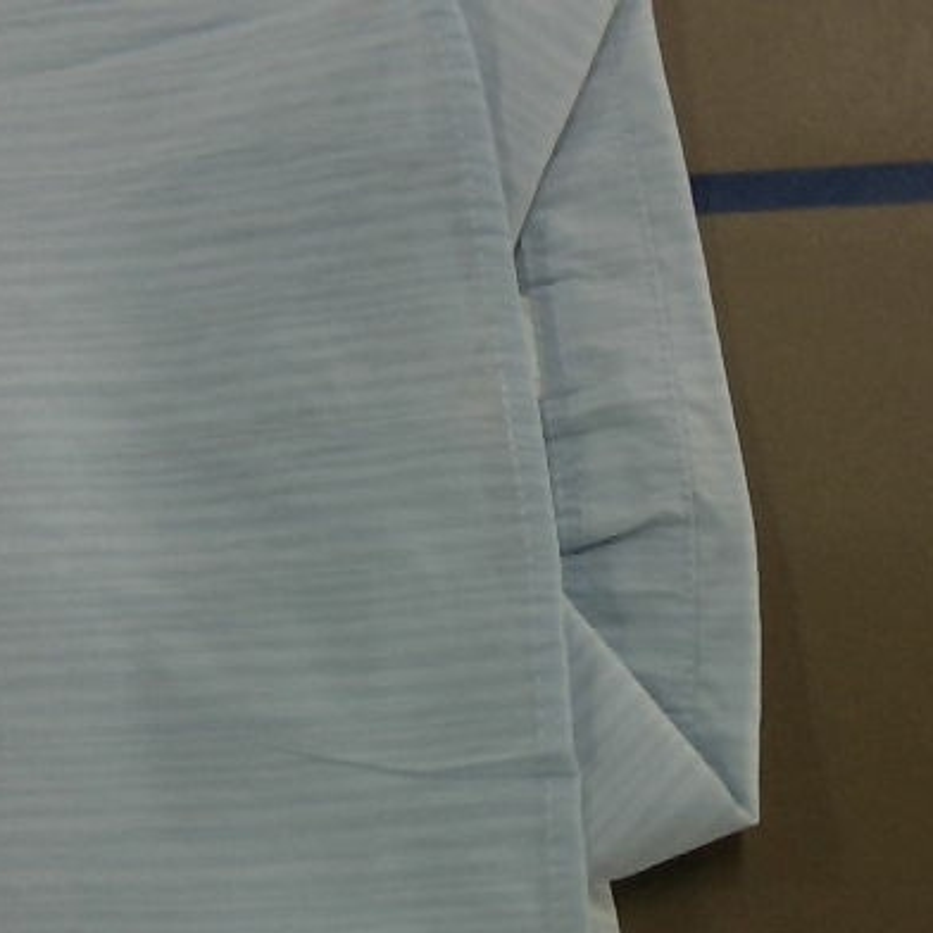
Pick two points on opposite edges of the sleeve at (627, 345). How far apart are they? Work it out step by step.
Real span ~ 18.2 cm
Opposite edges: (593, 59), (689, 848)
Span in the image = sqrt((689 - 593)**2 + (848 - 59)**2) = 795 px
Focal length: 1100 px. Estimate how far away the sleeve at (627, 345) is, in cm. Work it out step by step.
Distance from the camera = focal length * real span / span in the image = 1100 * 18.2 / 795 = 25.2 cm
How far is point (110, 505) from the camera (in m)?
0.252
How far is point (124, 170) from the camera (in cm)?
26.8
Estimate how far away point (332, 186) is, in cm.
26.1
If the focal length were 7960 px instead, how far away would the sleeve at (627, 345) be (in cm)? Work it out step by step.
Distance from the camera = focal length * real span / span in the image = 7960 * 18.2 / 795 = 182.2 cm
